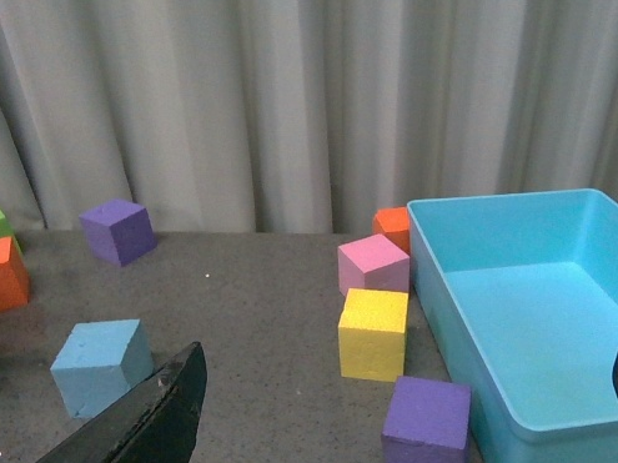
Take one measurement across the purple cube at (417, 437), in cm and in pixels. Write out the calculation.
Actual size ≈ 5.7 cm
Opposite edges: (382, 435), (467, 441)
Size in the image = √((467 - 382)² + (441 - 435)²) = 85 px
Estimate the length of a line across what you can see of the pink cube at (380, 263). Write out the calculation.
Actual size ≈ 7.9 cm
Opposite edges: (338, 266), (409, 262)
Size in the image = √((409 - 338)² + (266 - 262)²) = 71 px
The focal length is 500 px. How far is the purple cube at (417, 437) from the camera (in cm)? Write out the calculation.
Distance = focal length · actual size / size in the image = 500 · 5.7 / 85 = 33.5 cm
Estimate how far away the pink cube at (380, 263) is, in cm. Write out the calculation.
Distance = focal length · actual size / size in the image = 500 · 7.9 / 71 = 55.6 cm
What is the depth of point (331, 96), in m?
0.652
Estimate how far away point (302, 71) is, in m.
0.601
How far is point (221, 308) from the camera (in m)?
0.562
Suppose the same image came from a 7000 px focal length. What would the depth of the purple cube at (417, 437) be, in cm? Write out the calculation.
Distance = focal length · actual size / size in the image = 7000 · 5.7 / 85 = 469.4 cm
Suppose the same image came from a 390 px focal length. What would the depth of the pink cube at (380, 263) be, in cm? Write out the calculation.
Distance = focal length · actual size / size in the image = 390 · 7.9 / 71 = 43.4 cm
